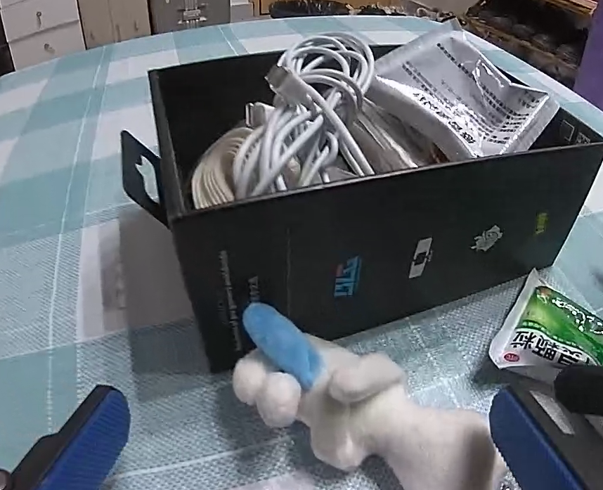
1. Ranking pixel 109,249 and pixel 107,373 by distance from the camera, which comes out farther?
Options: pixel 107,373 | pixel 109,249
pixel 109,249
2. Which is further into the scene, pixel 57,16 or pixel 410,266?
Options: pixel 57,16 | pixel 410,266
pixel 57,16
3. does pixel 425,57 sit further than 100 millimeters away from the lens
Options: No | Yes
Yes
